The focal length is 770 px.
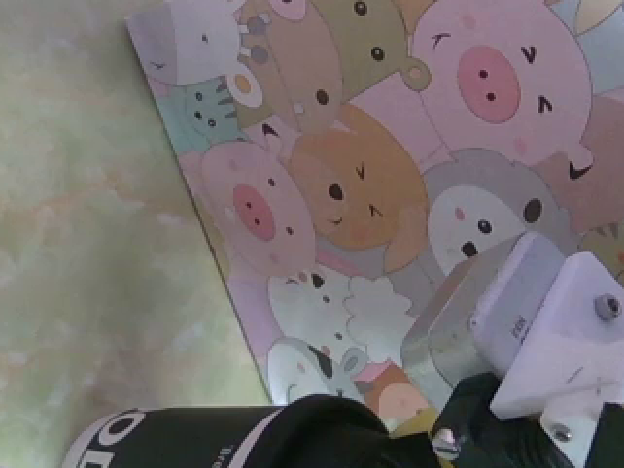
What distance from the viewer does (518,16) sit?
0.244 meters

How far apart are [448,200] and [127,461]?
0.489 feet

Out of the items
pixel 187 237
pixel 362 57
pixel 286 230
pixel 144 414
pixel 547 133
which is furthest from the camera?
pixel 187 237

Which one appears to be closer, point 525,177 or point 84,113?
point 525,177

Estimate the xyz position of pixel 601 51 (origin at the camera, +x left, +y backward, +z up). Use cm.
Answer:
(-8.7, -23.8, 5.5)

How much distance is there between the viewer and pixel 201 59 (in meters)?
0.320

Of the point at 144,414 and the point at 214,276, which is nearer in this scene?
the point at 144,414

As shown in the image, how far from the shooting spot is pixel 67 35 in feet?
1.017

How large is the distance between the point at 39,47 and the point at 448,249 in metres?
0.182

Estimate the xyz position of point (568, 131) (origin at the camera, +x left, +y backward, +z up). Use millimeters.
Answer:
(-82, -255, 34)

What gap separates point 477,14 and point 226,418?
0.523ft

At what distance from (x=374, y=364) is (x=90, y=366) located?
124 millimetres

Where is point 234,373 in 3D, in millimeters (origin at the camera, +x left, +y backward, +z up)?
(39, -382, -68)

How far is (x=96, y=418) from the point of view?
0.314 meters

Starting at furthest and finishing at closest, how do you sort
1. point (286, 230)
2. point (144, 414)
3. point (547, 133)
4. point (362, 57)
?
point (286, 230), point (144, 414), point (362, 57), point (547, 133)

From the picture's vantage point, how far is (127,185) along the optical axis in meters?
0.333

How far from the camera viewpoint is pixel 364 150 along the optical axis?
29.8 cm

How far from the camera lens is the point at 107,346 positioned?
32.0 cm

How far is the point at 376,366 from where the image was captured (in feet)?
1.151

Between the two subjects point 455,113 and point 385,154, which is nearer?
point 455,113

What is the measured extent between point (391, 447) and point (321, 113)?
125 millimetres

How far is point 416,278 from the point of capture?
0.314 meters

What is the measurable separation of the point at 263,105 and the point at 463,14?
0.311ft
